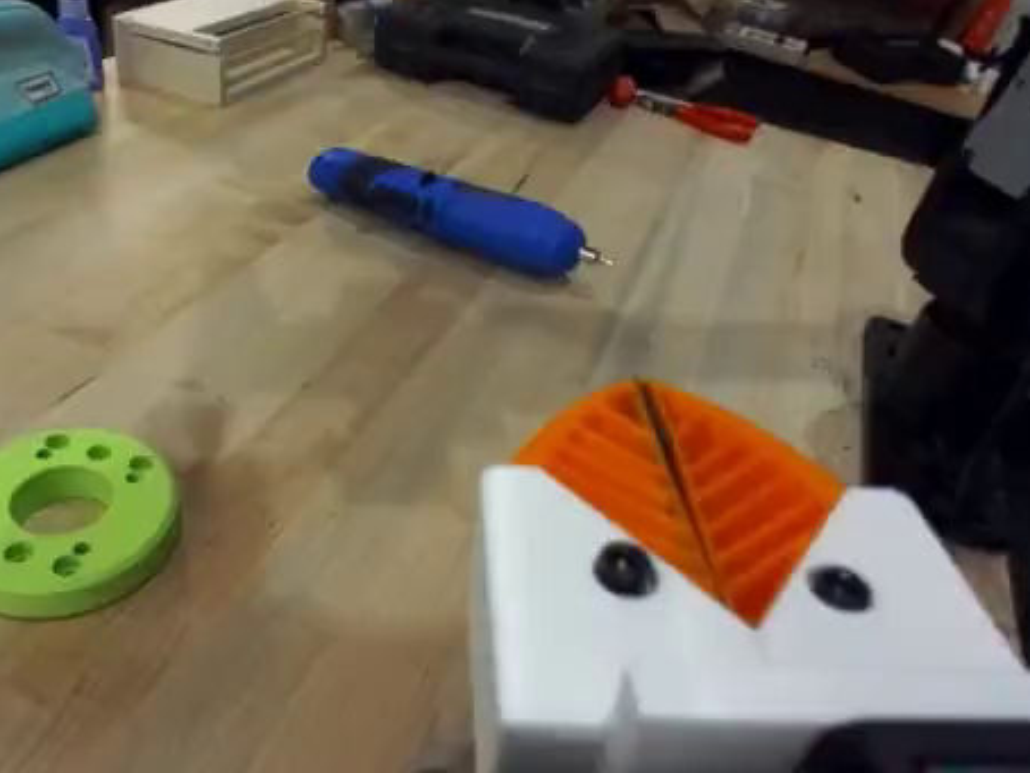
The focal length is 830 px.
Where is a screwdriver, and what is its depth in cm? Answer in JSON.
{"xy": [475, 218], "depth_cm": 55.6}
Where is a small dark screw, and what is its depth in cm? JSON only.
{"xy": [625, 576], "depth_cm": 11.1}
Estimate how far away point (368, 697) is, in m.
0.307
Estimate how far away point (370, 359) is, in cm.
47.2
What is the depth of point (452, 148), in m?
0.735
